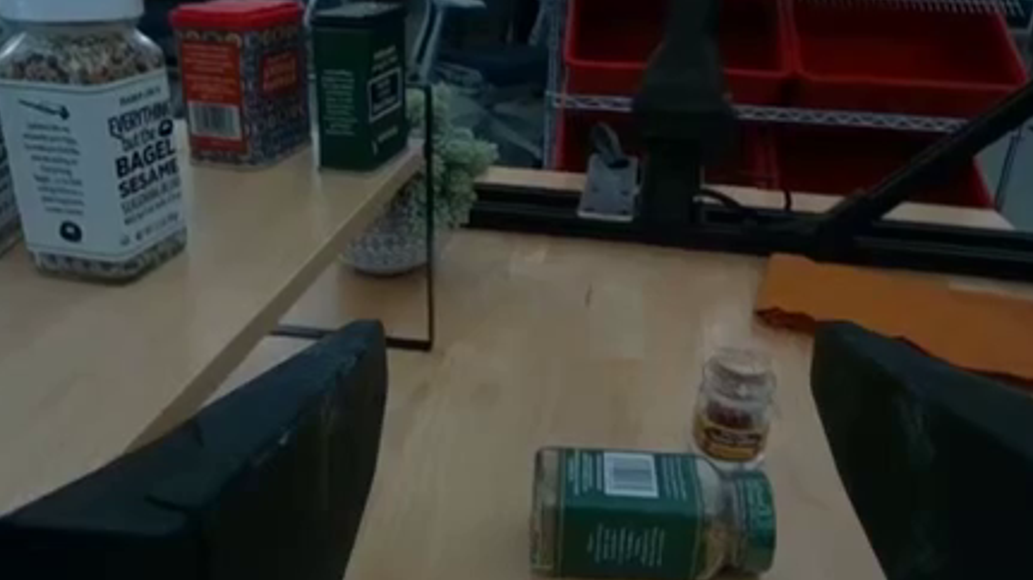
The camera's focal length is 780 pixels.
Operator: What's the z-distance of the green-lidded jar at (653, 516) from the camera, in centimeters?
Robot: Around 33.3 cm.
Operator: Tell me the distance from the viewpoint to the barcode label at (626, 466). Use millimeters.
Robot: Around 356 mm.
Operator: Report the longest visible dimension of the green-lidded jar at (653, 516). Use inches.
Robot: Around 4.2 in.
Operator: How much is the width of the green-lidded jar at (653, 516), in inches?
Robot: Around 2.1 in.
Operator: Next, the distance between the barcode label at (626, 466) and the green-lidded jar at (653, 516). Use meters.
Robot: Around 0.029 m.
